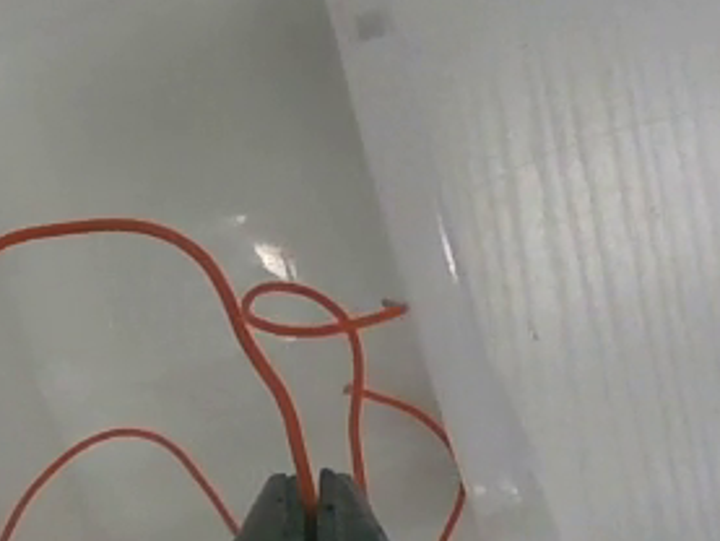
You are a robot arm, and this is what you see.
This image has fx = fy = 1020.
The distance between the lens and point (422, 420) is 25.5 centimeters.
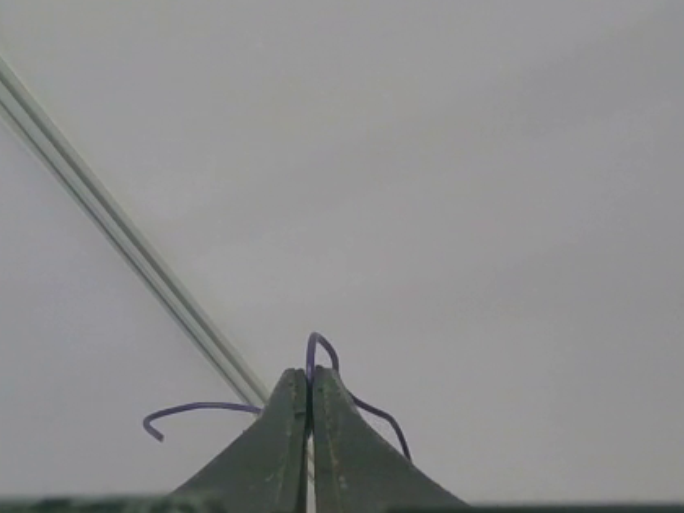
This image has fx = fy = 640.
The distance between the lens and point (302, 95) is 54.9 centimeters.
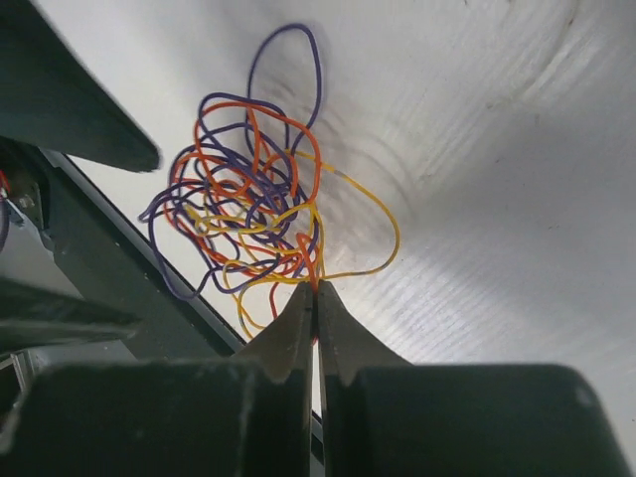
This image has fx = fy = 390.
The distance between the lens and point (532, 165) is 12.0 centimeters.
